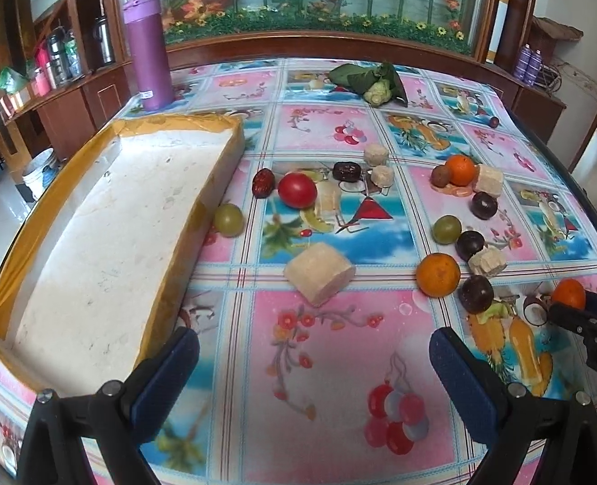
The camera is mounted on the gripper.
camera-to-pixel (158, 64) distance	349 millimetres
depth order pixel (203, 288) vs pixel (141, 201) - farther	pixel (141, 201)
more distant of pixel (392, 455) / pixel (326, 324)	pixel (326, 324)
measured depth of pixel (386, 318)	173 millimetres
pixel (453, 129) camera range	352 millimetres
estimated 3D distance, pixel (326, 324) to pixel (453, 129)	361 millimetres
